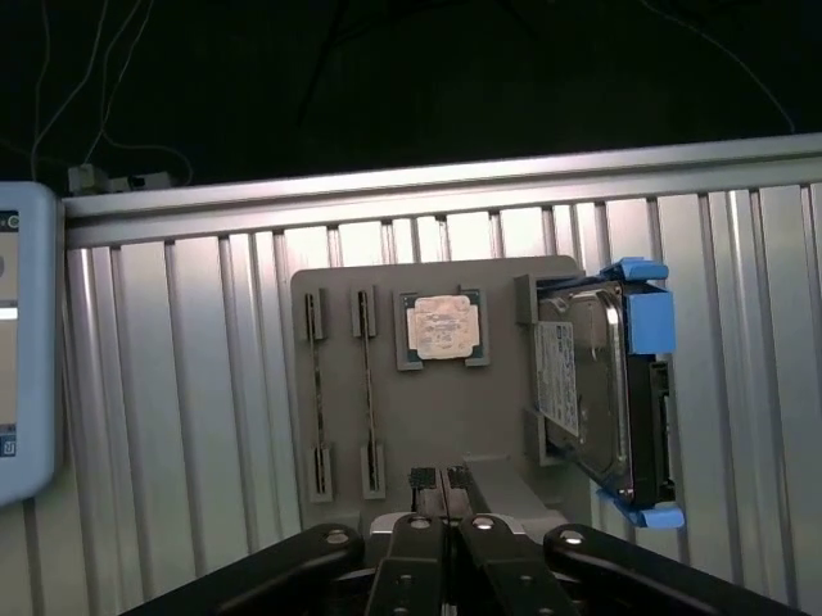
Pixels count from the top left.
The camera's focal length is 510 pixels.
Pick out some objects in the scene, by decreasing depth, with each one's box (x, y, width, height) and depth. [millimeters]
gray plastic tray: [292, 257, 290, 269], 362 mm
computer processor chip: [407, 295, 73, 64], 350 mm
light blue handheld device: [0, 182, 64, 324], 340 mm
hard drive: [534, 280, 140, 228], 235 mm

